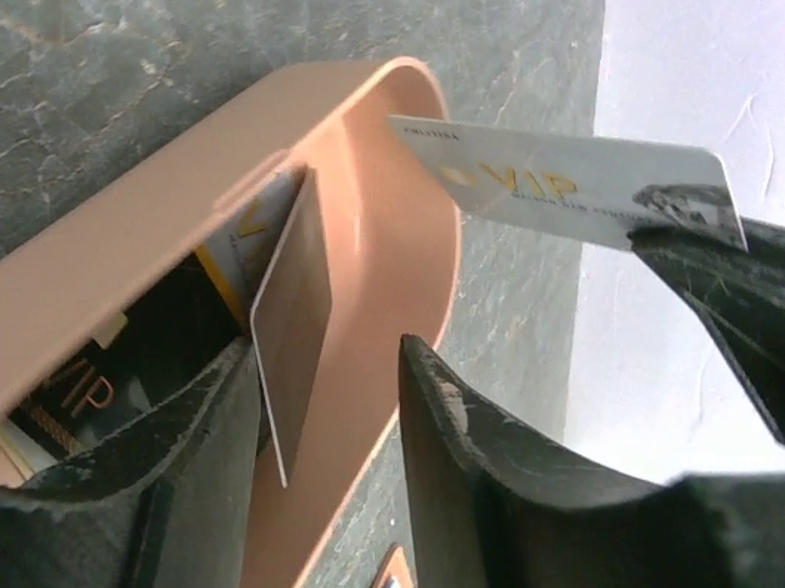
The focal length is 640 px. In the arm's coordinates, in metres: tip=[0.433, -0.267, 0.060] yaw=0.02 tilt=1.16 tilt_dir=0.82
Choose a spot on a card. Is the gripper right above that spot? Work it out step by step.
Card: pixel (584, 188)
Spot straight below the gripper: (179, 324)
Gap right in the picture ≈ 0.049 m
Gap up in the picture ≈ 0.036 m
Picture right, in the arm's axes = (cos(yaw), sin(yaw)) = (cos(0.02), sin(0.02)) = (1.000, 0.020)
Picture up, in the arm's axes = (-sin(yaw), cos(yaw)) = (-0.020, 1.000)
Move = gap right × picture right + gap up × picture up = 0.049 × (1.000, 0.020) + 0.036 × (-0.020, 1.000) = (0.048, 0.037) m
Goal = tip + move = (0.433, -0.267) + (0.048, 0.037) = (0.481, -0.230) m
Length of the move = √(0.048² + 0.037²) = 0.061 m
Lined up (within 0.02 m)? 0.061 ≥ 0.02, so no
